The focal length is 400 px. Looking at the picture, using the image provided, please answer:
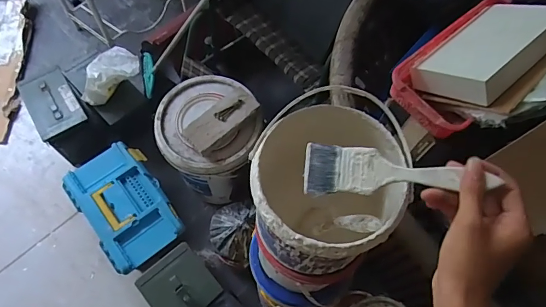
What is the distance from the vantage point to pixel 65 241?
4.487ft

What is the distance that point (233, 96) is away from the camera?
1145 mm

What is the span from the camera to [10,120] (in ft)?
5.09

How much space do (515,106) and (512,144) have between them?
0.246ft

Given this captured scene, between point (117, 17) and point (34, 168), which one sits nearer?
point (34, 168)

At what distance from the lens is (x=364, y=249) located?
1.397 feet

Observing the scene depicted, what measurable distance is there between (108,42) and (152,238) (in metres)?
0.79

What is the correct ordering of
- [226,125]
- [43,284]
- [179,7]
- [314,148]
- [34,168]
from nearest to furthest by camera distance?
[314,148]
[226,125]
[43,284]
[34,168]
[179,7]

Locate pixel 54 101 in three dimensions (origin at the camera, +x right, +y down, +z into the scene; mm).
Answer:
(-744, -178, 1356)

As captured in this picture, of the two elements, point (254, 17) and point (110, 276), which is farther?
point (110, 276)

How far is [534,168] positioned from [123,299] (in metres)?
1.25

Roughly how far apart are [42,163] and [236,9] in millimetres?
935

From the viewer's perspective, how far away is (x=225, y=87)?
117.4 centimetres

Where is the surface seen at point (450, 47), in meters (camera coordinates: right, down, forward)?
(0.259, -0.154, 0.580)

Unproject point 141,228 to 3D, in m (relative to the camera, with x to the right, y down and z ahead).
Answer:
(-0.405, 0.231, 1.229)

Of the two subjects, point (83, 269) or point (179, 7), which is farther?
point (179, 7)

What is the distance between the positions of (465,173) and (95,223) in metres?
1.16

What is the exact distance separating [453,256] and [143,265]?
1056 mm

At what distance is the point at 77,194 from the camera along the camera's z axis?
4.161 ft

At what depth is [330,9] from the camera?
3.185ft

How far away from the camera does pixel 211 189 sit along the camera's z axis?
4.529ft

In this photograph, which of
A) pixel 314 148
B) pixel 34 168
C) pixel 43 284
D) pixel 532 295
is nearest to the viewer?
pixel 314 148

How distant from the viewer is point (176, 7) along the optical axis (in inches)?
65.53
